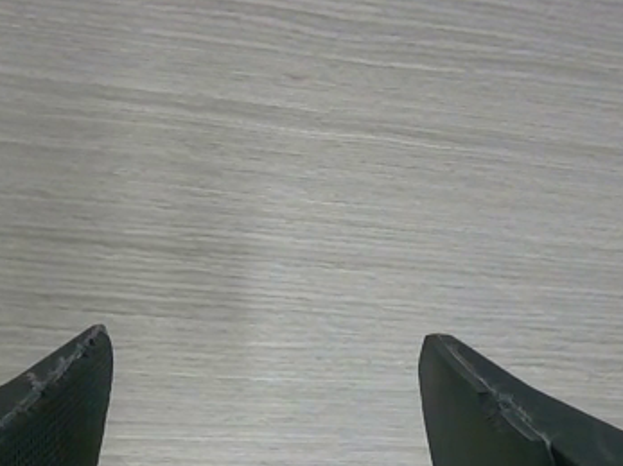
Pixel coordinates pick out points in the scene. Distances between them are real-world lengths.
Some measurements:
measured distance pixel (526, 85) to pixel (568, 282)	10.2 centimetres
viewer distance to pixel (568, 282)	36.3 centimetres
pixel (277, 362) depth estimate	33.0 centimetres
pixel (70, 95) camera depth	30.9 centimetres
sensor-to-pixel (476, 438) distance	10.9 centimetres
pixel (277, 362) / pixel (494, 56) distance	18.4 centimetres
